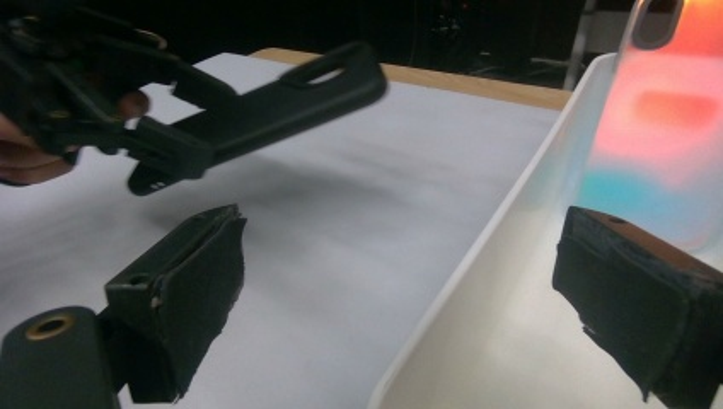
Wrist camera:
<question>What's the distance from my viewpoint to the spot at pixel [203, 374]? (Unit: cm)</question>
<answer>Roughly 20 cm</answer>
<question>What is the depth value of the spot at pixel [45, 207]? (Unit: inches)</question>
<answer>Roughly 13 in</answer>
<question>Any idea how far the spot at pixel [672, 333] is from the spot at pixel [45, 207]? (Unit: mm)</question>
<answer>Roughly 434 mm</answer>
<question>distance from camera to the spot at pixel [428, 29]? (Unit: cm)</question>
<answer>Roughly 155 cm</answer>
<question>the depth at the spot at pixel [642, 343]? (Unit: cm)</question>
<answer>Roughly 7 cm</answer>
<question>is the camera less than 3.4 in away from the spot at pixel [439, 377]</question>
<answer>No</answer>
